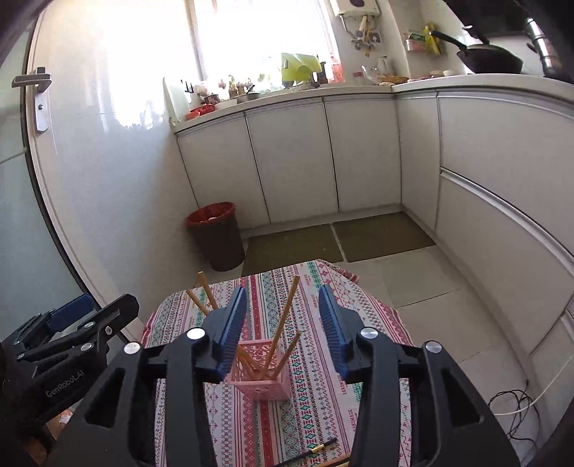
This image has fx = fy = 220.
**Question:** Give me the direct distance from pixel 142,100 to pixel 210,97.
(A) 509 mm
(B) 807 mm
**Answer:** B

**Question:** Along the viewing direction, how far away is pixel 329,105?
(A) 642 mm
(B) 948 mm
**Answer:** B

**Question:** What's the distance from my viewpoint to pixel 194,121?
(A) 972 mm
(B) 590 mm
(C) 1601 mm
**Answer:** A

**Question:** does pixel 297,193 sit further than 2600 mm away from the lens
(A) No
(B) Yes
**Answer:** A

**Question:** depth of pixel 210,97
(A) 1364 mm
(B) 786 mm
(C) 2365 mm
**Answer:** A

